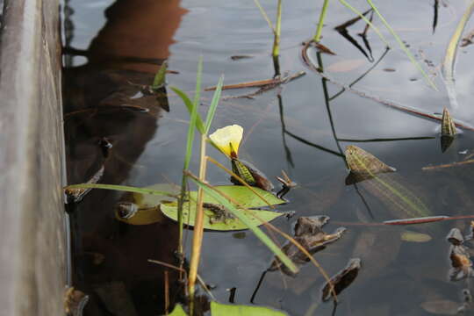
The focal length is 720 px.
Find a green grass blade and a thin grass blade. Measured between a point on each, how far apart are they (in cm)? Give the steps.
Green grass blade: at (121, 189), depth ≈ 57.7 cm
Thin grass blade: at (248, 225), depth ≈ 52.5 cm
Offset across the image ≈ 10.4 cm
Depth offset = 57.7 − 52.5 = 5.2 cm
Total distance = √(offset across the image² + depth offset²) = √(10.4² + 5.2²) = 11.6 cm
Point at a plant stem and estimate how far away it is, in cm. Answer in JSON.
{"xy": [197, 228], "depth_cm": 54.9}
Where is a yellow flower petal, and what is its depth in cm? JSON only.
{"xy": [227, 139], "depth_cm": 65.9}
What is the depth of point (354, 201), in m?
0.663
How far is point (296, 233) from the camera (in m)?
0.623
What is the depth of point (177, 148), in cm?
74.0
